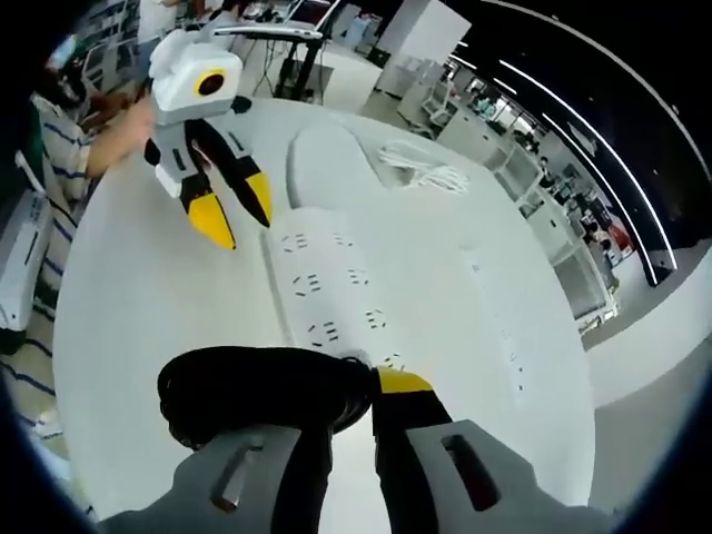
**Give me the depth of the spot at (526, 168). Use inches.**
63.1 inches.

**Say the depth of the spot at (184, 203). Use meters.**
0.131 meters.

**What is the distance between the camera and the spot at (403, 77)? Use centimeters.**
308.3 centimeters.

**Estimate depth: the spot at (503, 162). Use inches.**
72.8 inches.

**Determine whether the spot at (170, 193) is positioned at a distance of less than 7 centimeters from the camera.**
No.

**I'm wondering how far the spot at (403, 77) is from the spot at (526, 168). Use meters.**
2.921 meters.

